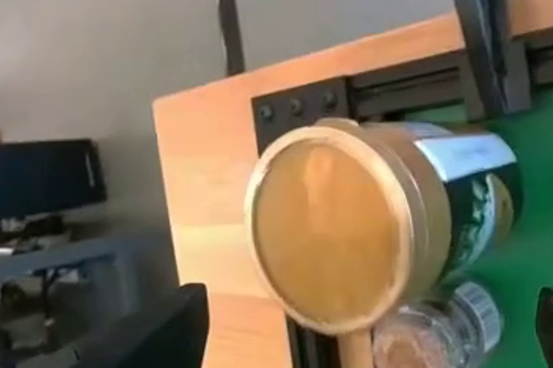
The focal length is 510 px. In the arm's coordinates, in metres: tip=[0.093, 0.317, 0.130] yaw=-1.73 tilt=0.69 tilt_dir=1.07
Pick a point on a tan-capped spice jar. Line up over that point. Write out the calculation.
Tan-capped spice jar: pixel (347, 224)
Spot straight below the gripper: (418, 282)
Offset right in the image ≈ -0.016 m
Offset up in the image ≈ 0.015 m
Image right, in the arm's axes = (cos(yaw), sin(yaw)) = (cos(-1.73), sin(-1.73)) = (-0.159, -0.987)
Image up, in the arm's axes = (-sin(yaw), cos(yaw)) = (0.987, -0.159)
Move = offset right × image right + offset up × image up = -0.016 × (-0.159, -0.987) + 0.015 × (0.987, -0.159) = (0.017, 0.013) m
Goal = tip + move = (0.093, 0.317) + (0.017, 0.013) = (0.110, 0.330) m
Distance to move = √(0.017² + 0.013²) = 0.021 m
Lined up already (within 0.02 m)? 0.021 ≥ 0.02, so no
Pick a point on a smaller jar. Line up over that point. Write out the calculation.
Smaller jar: pixel (437, 345)
Spot straight below the gripper: (418, 282)
Offset right in the image ≈ -0.018 m, after correcting for the viewing angle (in raw pixels, the point is right of the landing spot)
Offset up in the image ≈ -0.037 m
Image right, in the arm's axes = (cos(yaw), sin(yaw)) = (cos(-1.73), sin(-1.73)) = (-0.159, -0.987)
Image up, in the arm's axes = (-sin(yaw), cos(yaw)) = (0.987, -0.159)
Move = offset right × image right + offset up × image up = -0.018 × (-0.159, -0.987) + (-0.037) × (0.987, -0.159) = (-0.034, 0.024) m
Goal = tip + move = (0.093, 0.317) + (-0.034, 0.024) = (0.059, 0.341) m
Distance to move = √((-0.034)² + 0.024²) = 0.042 m
Lined up already (within 0.02 m)? 0.042 ≥ 0.02, so no
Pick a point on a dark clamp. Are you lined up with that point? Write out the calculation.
Dark clamp: pixel (484, 19)
Spot straight below the gripper: (418, 282)
Offset right in the image ≈ -0.010 m, after correcting for the viewing angle (in raw pixels, the point is right of the landing spot)
Offset up in the image ≈ 0.079 m
Image right, in the arm's axes = (cos(yaw), sin(yaw)) = (cos(-1.73), sin(-1.73)) = (-0.159, -0.987)
Image up, in the arm's axes = (-sin(yaw), cos(yaw)) = (0.987, -0.159)
Move = offset right × image right + offset up × image up = -0.010 × (-0.159, -0.987) + 0.079 × (0.987, -0.159) = (0.080, -0.003) m
Goal = tip + move = (0.093, 0.317) + (0.080, -0.003) = (0.173, 0.314) m
Distance to move = √(0.080² + (-0.003)²) = 0.080 m
Lined up (within 0.02 m)? 0.080 ≥ 0.02, so no
